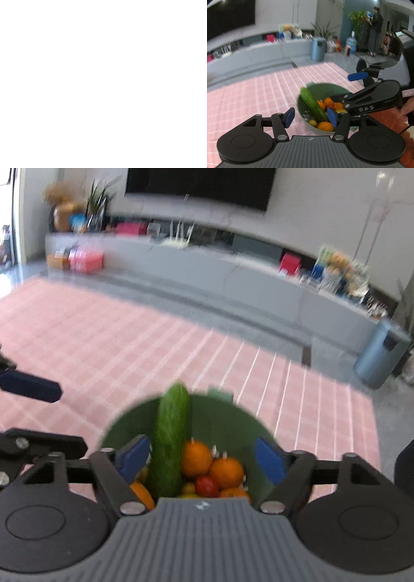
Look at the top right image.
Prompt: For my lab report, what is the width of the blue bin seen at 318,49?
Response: 23.8 centimeters

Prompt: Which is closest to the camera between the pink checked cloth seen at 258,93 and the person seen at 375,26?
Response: the pink checked cloth

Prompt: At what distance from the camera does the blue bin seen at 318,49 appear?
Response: 148.1 centimeters

